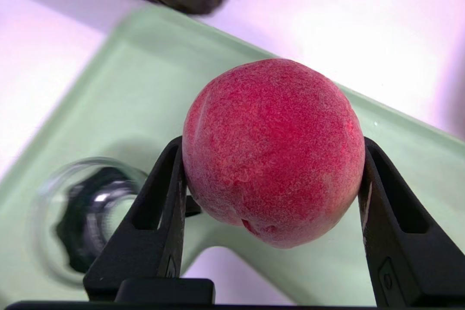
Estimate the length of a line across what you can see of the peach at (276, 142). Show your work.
Physical size ≈ 6.2 cm
Edges: (238, 225), (311, 69)
Apparent size = √((311 − 238)² + (225 − 69)²) = 172 px
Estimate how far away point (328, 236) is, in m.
0.194
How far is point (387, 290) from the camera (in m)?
0.082
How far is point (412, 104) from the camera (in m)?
0.215
